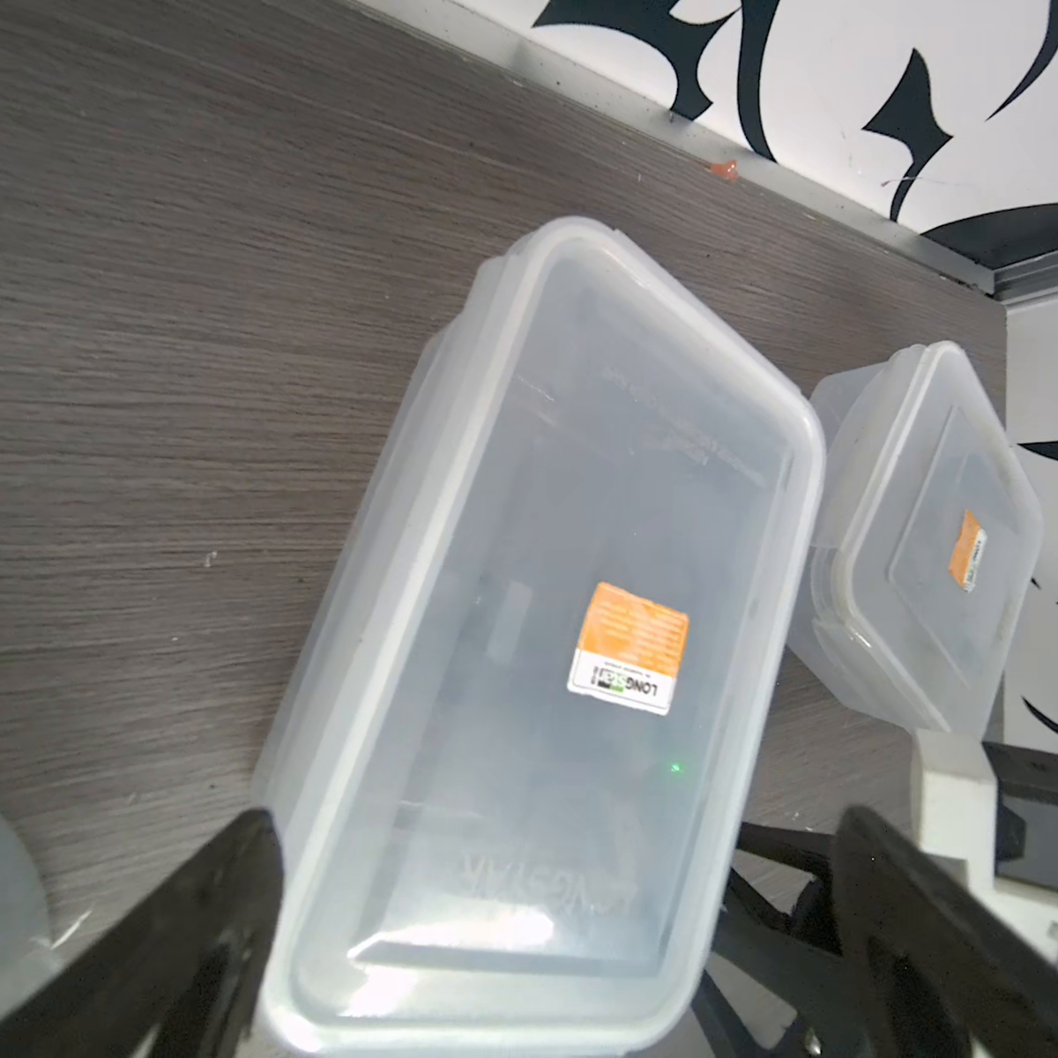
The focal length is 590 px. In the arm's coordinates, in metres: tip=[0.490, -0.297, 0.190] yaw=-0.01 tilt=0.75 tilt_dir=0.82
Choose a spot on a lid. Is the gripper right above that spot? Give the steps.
Lid: at (503, 777)
Going straight down, the gripper lands at: (407, 733)
Offset right in the picture ≈ 0.027 m
Offset up in the picture ≈ -0.016 m
Picture right, in the arm's axes = (cos(yaw), sin(yaw)) = (cos(-0.01), sin(-0.01)) = (1.000, -0.010)
Picture up, in the arm's axes = (-sin(yaw), cos(yaw)) = (0.010, 1.000)
Move = offset right × picture right + offset up × picture up = 0.027 × (1.000, -0.010) + (-0.016) × (0.010, 1.000) = (0.027, -0.016) m
Goal = tip + move = (0.490, -0.297) + (0.027, -0.016) = (0.517, -0.313) m
Length of the move = √(0.027² + (-0.016)²) = 0.031 m
Lined up (within 0.02 m)? 0.031 ≥ 0.02, so no
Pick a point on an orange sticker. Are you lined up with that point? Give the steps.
Orange sticker: at (627, 663)
Going straight down, the gripper lands at: (407, 733)
Offset right in the picture ≈ 0.068 m
Offset up in the picture ≈ 0.011 m
Picture right, in the arm's axes = (cos(yaw), sin(yaw)) = (cos(-0.01), sin(-0.01)) = (1.000, -0.010)
Picture up, in the arm's axes = (-sin(yaw), cos(yaw)) = (0.010, 1.000)
Move = offset right × picture right + offset up × picture up = 0.068 × (1.000, -0.010) + 0.011 × (0.010, 1.000) = (0.068, 0.010) m
Goal = tip + move = (0.490, -0.297) + (0.068, 0.010) = (0.558, -0.287) m
Length of the move = √(0.068² + 0.010²) = 0.069 m
Lined up (within 0.02 m)? 0.069 ≥ 0.02, so no
